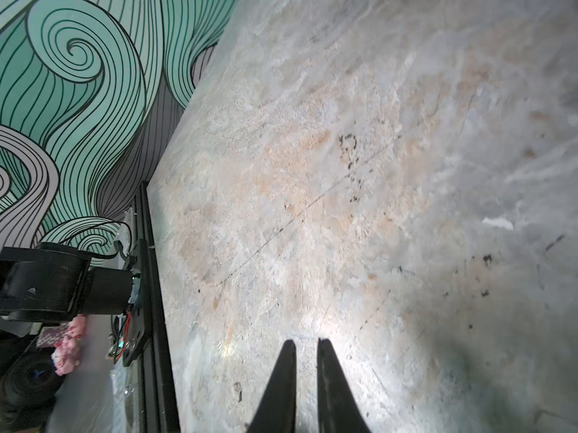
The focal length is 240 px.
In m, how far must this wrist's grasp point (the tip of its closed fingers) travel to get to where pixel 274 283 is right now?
0.107

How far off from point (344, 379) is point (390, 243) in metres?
0.084

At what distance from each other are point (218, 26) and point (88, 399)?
71.6cm

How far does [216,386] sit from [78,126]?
578 millimetres

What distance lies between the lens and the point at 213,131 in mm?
392

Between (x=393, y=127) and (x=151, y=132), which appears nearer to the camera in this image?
(x=393, y=127)

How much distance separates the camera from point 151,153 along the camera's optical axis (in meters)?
0.616

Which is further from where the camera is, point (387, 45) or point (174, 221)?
point (174, 221)

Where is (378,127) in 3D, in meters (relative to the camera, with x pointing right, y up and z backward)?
(0.064, 0.059, -0.168)

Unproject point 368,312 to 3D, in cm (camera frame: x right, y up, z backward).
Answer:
(4.7, -5.2, -13.9)

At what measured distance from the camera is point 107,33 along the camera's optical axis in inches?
18.99

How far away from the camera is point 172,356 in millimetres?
287

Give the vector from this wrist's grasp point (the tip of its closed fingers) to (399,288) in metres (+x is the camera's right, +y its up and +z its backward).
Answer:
(0.055, 0.012, -0.035)

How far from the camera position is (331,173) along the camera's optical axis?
0.189 metres

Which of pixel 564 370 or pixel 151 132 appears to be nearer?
pixel 564 370

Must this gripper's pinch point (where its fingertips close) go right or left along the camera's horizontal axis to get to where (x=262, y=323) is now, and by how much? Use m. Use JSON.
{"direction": "left", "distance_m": 0.026}

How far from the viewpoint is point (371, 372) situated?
0.129 metres

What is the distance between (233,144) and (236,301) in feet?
0.627

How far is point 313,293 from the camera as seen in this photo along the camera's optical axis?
0.559 feet

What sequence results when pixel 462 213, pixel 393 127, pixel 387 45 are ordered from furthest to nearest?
pixel 387 45, pixel 393 127, pixel 462 213

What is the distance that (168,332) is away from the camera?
12.32 inches

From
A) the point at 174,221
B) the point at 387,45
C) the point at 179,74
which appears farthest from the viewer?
the point at 179,74

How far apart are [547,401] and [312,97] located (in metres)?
0.238

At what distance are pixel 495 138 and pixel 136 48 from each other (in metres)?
0.634

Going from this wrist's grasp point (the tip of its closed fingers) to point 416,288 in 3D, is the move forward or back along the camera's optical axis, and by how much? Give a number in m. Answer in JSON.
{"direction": "forward", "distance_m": 0.029}

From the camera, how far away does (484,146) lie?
0.117 meters

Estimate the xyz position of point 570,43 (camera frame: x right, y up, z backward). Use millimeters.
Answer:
(131, 76, -103)
